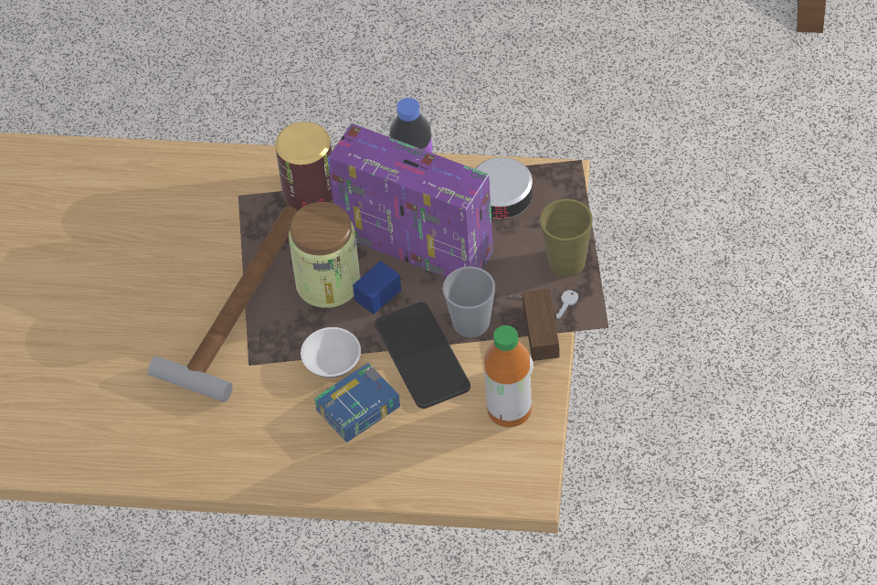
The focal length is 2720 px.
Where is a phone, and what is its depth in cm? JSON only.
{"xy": [422, 355], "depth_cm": 353.3}
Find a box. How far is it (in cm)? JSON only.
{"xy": [357, 402], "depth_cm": 346.8}
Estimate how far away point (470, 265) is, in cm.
357.1
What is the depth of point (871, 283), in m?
4.604
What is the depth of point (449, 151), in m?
4.822
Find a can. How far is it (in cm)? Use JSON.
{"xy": [508, 186], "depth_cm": 365.8}
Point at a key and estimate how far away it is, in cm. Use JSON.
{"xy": [567, 302], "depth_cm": 357.8}
